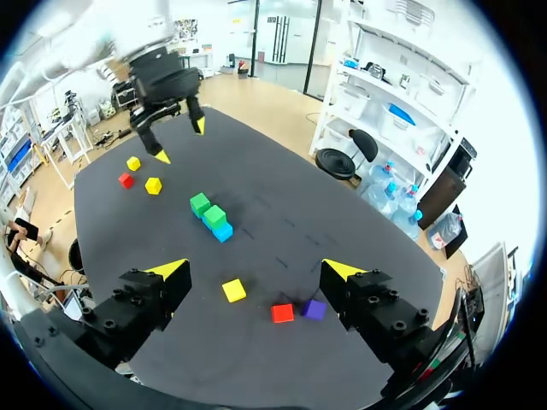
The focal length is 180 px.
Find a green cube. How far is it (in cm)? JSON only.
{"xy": [215, 217], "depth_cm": 31.6}
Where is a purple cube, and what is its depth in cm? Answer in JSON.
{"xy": [314, 309], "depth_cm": 24.9}
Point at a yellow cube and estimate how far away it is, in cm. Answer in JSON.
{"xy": [234, 290], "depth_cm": 26.3}
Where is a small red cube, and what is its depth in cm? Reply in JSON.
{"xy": [282, 312], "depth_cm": 24.6}
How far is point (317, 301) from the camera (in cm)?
28.5
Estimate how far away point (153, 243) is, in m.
0.327
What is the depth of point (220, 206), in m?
0.403
